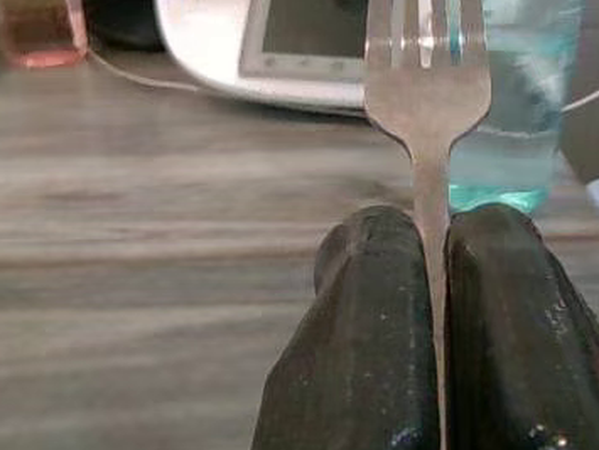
How far does the spot at pixel (100, 196) lie from the point of view of this shot? Report lengths in centimeters. Reply in plain English.
40.3 centimeters from the camera.
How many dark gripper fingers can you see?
Two fingers
For the log: distance between the spot at pixel (100, 196) and the spot at pixel (166, 445)? Report lengths in centimeters. Reply in plain English.
That's roughly 20.6 centimeters.
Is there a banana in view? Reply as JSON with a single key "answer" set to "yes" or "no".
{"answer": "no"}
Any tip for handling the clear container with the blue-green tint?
Keep it upright and grip it gently by the sides in case it holds liquid.
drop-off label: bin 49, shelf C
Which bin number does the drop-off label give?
Bin 49
Not the pixel distance, the real one: how far is the fork at (429, 101) from the spot at pixel (366, 299)? Report lengths in centimeters. Reply in plain English.
Roughly 6.2 centimeters.
